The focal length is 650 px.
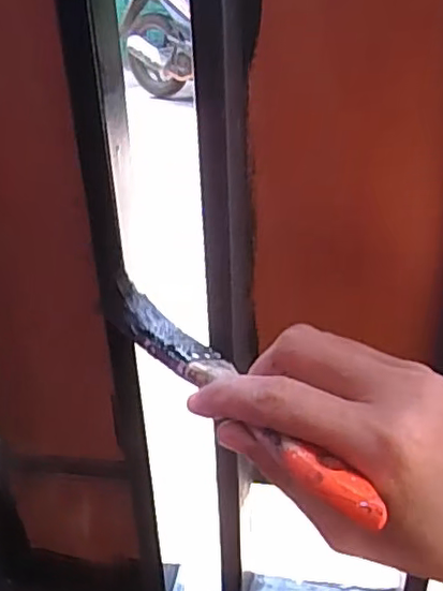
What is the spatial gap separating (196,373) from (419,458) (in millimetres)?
96

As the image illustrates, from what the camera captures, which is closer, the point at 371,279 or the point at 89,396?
the point at 371,279

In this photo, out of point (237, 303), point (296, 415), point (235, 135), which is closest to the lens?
point (296, 415)

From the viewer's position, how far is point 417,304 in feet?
0.945

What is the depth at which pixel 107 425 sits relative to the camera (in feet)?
1.164

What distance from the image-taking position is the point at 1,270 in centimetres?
34.4

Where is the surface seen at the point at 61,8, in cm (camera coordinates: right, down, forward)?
(-6.0, -10.8, 25.8)

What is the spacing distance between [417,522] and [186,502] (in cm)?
31.3

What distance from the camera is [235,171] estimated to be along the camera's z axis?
0.916 feet

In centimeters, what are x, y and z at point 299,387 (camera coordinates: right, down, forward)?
(2.7, 3.1, 21.5)

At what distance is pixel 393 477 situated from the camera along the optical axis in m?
0.193

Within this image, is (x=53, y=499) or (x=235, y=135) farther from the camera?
(x=53, y=499)

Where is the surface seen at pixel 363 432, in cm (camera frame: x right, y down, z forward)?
(4.4, 4.3, 19.6)

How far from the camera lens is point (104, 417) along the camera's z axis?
0.353 m

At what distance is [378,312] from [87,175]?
0.144 m

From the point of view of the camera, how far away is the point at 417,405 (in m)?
0.199

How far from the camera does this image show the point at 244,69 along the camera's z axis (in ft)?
0.894

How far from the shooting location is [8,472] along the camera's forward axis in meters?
0.415

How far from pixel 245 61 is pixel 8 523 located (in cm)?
33.9

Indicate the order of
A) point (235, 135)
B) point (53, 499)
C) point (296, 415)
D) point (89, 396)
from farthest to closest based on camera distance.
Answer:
point (53, 499)
point (89, 396)
point (235, 135)
point (296, 415)

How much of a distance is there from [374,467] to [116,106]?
18.5cm

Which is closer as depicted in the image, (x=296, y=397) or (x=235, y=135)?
(x=296, y=397)

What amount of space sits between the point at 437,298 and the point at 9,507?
0.312 m
